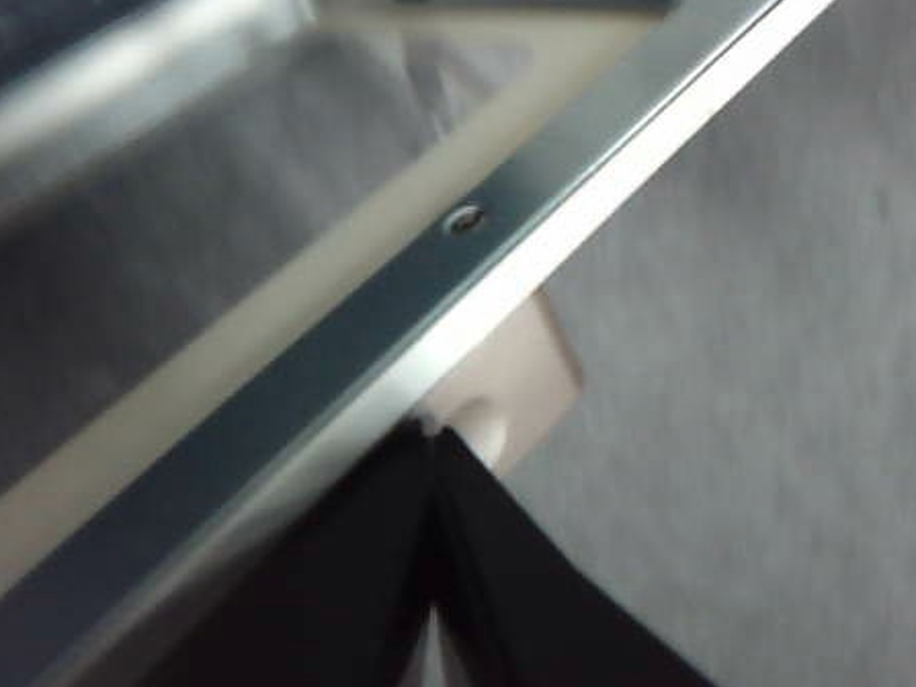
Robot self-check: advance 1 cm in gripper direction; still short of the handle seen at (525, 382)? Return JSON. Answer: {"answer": true}
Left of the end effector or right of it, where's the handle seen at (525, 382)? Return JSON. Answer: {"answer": "right"}
